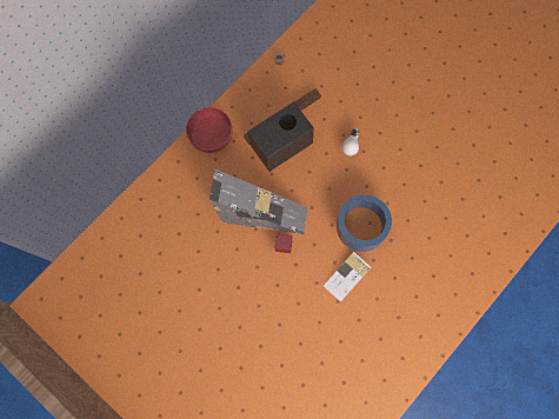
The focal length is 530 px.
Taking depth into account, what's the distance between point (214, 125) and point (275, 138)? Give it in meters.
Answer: approx. 0.15m
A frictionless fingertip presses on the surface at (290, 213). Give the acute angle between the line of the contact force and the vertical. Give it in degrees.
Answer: approx. 44 deg
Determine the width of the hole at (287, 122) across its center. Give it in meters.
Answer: approx. 0.03m
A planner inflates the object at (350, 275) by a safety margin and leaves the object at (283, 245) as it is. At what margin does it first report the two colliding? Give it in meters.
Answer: approx. 0.09m
